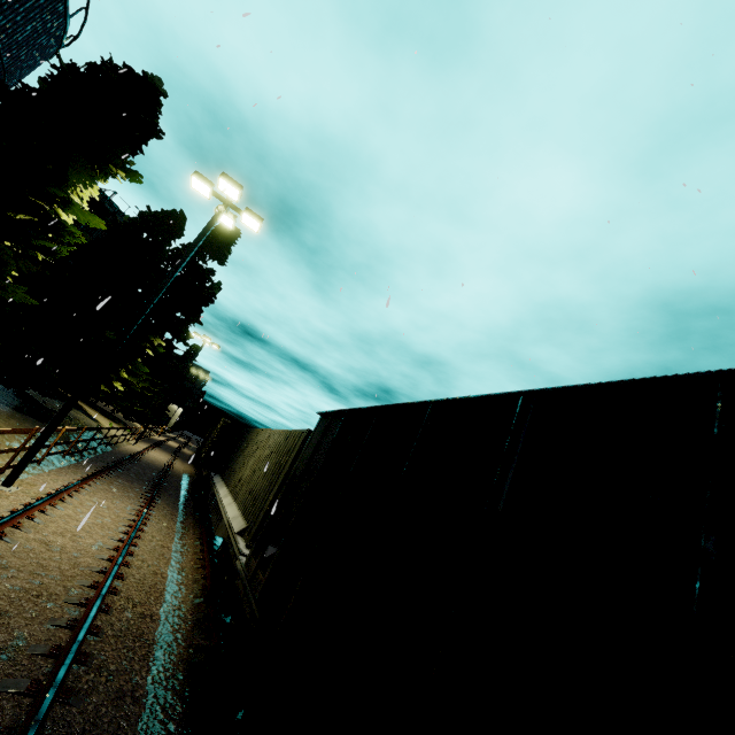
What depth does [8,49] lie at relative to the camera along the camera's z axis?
12008mm

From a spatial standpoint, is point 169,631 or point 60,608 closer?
point 60,608

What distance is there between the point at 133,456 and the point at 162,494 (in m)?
7.66

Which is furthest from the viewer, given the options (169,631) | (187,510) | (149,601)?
(187,510)

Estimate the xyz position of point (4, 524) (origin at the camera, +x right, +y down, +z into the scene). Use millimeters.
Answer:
(-6657, 2871, 6730)

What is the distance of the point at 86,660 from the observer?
456 cm

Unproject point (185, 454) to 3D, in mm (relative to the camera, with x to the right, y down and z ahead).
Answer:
(-21484, 10234, 43375)

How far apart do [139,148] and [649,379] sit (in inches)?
455

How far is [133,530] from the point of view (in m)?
9.35

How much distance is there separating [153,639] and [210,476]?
12718mm

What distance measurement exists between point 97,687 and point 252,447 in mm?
9333

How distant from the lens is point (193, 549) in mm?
10922

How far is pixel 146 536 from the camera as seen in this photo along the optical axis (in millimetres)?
9938

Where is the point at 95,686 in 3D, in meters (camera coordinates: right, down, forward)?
(-3.21, 3.77, 4.35)

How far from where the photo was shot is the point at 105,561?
24.6ft

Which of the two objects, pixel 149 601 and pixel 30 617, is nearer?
pixel 30 617

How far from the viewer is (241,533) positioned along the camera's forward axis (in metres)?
8.13

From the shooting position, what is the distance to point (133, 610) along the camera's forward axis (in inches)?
249

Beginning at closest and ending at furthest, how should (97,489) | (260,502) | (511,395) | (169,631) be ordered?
(511,395) < (169,631) < (260,502) < (97,489)

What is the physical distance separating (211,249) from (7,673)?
99.2 ft

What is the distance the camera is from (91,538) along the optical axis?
27.1 feet

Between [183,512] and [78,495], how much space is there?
16.4 feet

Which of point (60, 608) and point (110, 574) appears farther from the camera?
point (110, 574)
